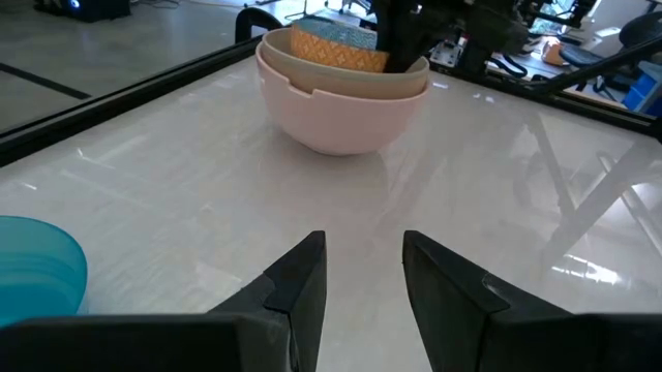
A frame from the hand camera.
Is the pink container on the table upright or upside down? Upright
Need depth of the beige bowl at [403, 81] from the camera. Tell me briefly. About 29.1 cm from the camera.
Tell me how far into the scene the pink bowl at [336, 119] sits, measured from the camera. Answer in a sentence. The depth is 29.3 cm.
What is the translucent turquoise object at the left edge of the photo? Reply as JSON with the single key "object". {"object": "bowl"}
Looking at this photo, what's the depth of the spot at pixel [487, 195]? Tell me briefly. About 37.1 cm from the camera.
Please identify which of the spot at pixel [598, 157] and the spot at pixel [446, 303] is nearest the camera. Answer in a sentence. The spot at pixel [446, 303] is nearer the lens.
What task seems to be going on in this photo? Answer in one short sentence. A robot arm seems to be stacking bowls inside one another.
